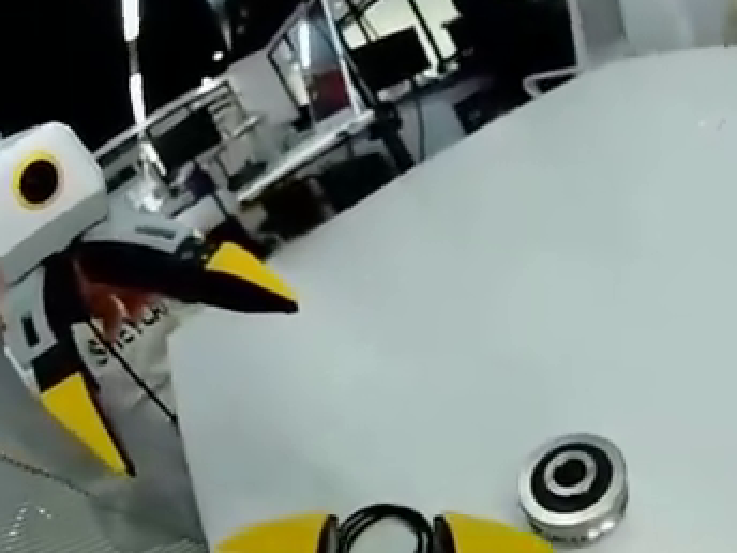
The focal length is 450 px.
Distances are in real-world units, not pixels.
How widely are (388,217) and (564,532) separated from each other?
0.477 meters

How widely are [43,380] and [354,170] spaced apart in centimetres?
250.4

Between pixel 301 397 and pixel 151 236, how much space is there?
15.6 centimetres

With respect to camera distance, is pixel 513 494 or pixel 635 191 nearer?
pixel 513 494

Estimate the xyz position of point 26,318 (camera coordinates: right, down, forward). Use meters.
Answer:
(-0.164, 0.019, 0.171)

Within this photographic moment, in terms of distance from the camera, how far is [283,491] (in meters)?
0.229

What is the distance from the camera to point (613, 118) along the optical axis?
0.526 meters

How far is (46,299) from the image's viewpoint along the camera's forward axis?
7.08 inches

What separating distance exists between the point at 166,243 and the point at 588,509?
217 millimetres

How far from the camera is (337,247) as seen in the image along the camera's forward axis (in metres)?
0.568

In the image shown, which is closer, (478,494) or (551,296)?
(478,494)

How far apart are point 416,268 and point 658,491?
0.967ft

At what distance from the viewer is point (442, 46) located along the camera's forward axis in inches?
143.61

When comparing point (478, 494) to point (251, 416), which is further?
point (251, 416)

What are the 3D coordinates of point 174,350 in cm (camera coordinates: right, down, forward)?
(-24.5, 9.2, 53.1)

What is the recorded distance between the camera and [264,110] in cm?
470.4

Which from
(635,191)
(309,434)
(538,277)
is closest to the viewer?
(309,434)

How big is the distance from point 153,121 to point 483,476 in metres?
5.112

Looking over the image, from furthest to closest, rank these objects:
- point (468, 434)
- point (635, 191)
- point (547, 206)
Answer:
1. point (547, 206)
2. point (635, 191)
3. point (468, 434)

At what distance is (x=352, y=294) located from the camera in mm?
422

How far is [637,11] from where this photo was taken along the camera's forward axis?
180.7cm

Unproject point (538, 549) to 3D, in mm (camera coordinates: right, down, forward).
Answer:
(36, 58, 79)

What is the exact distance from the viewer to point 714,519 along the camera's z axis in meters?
0.107
